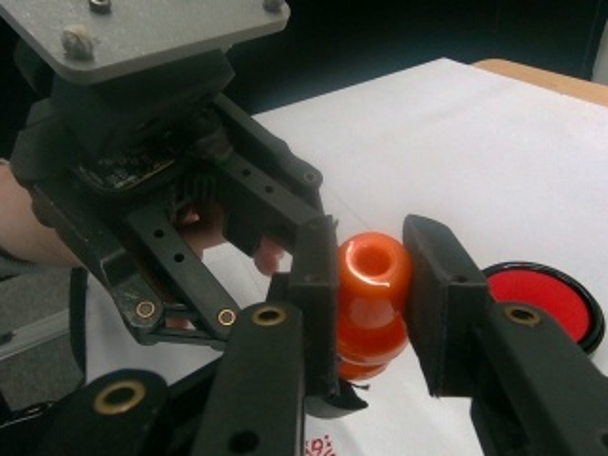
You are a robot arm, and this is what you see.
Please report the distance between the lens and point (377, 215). About 31.6 cm.
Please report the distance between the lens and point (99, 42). About 8.5 cm.
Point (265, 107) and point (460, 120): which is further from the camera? Point (265, 107).
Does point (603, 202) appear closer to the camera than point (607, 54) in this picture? Yes.
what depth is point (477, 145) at About 37.3 cm.
